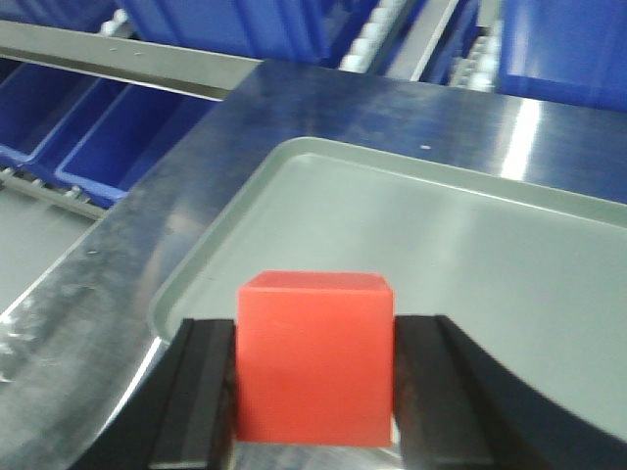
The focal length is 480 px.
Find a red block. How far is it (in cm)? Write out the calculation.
Position in the image: (314, 356)
Edge pixels: (236, 357), (392, 360)
Span in the image = √((392 − 236)² + (360 − 357)²) = 156 px
Physical span ≈ 3.3 cm
Depth = focal length × physical span ÷ span in the image = 480 × 3.3 ÷ 156 = 10.2 cm
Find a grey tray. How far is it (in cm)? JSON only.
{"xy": [471, 255], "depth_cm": 37.2}
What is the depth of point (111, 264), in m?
0.425
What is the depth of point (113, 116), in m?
1.020
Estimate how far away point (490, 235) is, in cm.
38.0
